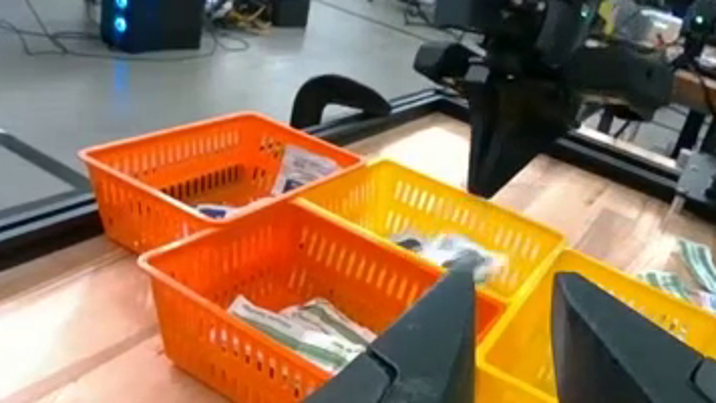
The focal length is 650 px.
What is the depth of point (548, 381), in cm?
38.2
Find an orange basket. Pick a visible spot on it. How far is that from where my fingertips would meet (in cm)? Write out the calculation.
Where the fingertips would meet: pixel (518, 313), depth: about 11.0 cm
Orange basket: pixel (208, 162), depth: about 47.4 cm
Ahead = object depth - fingertip depth = 47.4 - 11.0 = 36.4 cm
Right of the fingertips: about -19.2 cm
Down from the fingertips: about -4.6 cm
Distance = sqrt(ahead^2 + right^2 + down^2) = sqrt(36.4^2 + (-19.2)^2 + (-4.6)^2) = 41.4 cm
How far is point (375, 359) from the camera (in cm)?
7.3
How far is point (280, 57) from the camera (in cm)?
323.5
